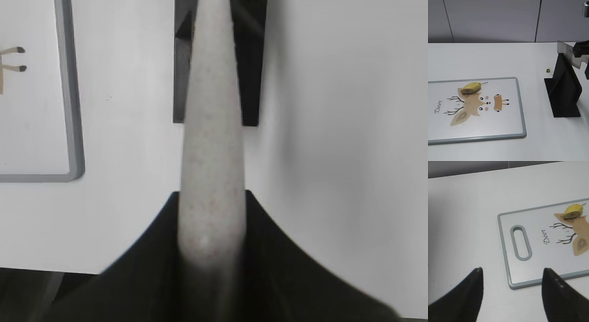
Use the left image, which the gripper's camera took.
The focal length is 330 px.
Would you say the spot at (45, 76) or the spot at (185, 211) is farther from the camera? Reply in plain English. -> The more distant is the spot at (45, 76).
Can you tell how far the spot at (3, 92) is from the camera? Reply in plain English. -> It's about 30.6 cm away.
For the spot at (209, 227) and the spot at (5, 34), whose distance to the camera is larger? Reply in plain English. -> I think the spot at (5, 34).
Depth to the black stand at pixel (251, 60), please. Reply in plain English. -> The depth is 29.0 cm.
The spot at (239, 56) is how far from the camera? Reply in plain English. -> About 28.9 cm.
